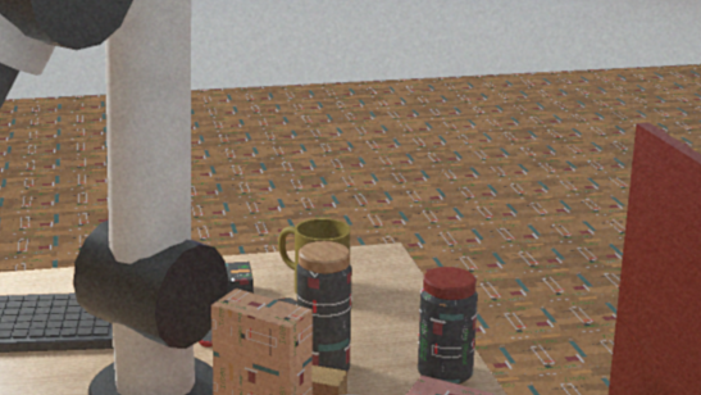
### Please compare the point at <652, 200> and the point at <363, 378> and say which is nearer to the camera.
point at <363, 378>

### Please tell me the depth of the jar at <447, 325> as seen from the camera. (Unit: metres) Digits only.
1.232

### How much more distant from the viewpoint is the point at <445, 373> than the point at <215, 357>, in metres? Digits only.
0.209

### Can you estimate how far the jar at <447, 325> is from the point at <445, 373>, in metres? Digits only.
0.060

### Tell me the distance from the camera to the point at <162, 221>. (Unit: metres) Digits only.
1.082

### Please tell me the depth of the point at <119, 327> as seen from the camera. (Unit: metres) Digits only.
1.129

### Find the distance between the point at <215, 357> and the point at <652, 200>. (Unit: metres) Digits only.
0.823

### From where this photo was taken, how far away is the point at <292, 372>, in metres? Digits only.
1.013

